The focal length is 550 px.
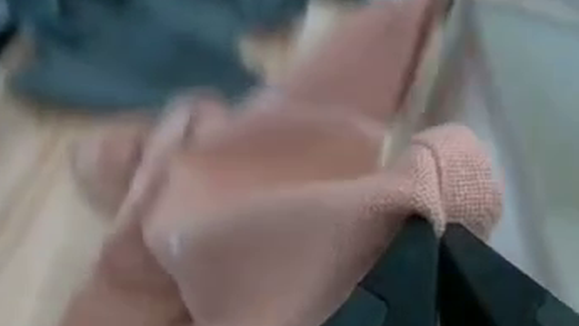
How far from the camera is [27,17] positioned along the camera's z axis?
498 millimetres

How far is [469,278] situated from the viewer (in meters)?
0.077

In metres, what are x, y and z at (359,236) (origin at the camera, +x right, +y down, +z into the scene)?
(0.016, 0.016, 0.119)

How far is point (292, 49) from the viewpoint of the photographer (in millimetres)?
607

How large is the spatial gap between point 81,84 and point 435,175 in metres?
0.425

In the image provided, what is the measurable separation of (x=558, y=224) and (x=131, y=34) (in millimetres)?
433

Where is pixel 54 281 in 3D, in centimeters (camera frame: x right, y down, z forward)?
(-14.9, 7.7, 38.5)

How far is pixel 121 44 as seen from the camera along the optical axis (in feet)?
1.634

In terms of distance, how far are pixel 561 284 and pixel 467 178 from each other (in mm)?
408

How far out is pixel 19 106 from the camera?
483mm

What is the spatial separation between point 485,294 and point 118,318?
0.321 meters

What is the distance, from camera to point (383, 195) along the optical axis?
11.5 centimetres

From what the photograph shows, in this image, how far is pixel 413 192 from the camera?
10.9cm

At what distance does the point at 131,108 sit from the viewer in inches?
19.17

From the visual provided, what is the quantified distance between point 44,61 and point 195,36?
127mm

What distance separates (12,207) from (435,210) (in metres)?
0.383

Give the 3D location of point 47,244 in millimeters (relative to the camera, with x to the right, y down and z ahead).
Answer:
(-160, 55, 402)

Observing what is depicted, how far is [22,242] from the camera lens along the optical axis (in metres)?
0.400
